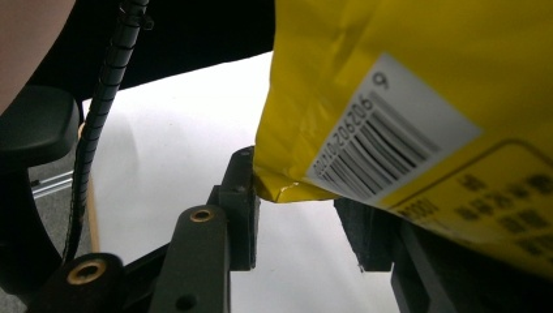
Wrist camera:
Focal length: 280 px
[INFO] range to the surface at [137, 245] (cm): 21.8
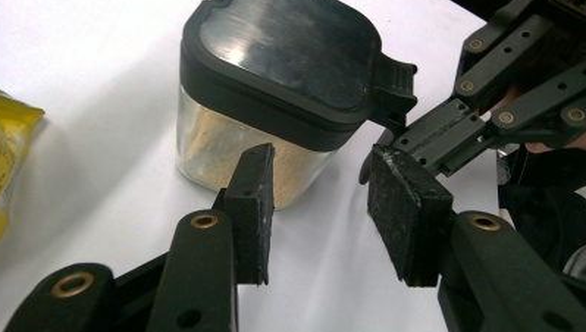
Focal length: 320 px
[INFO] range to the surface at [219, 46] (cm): 11.1
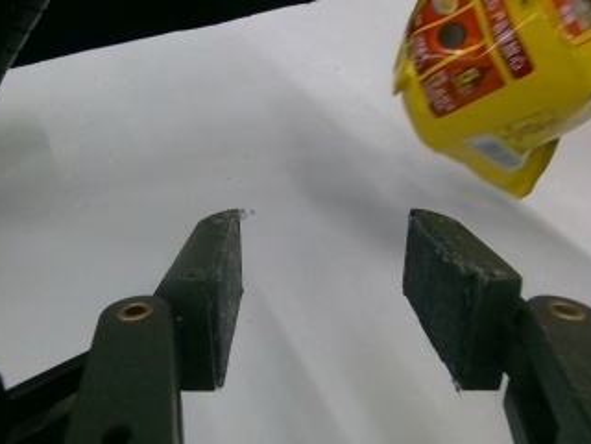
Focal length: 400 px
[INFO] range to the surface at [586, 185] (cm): 23.6
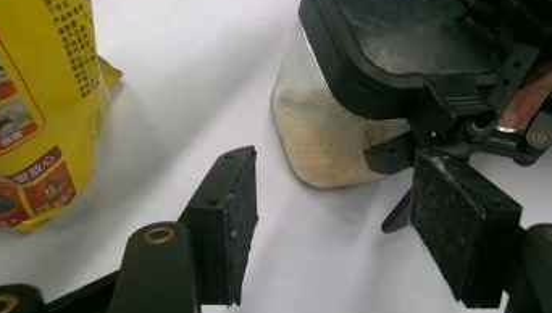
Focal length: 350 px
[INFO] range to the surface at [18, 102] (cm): 10.4
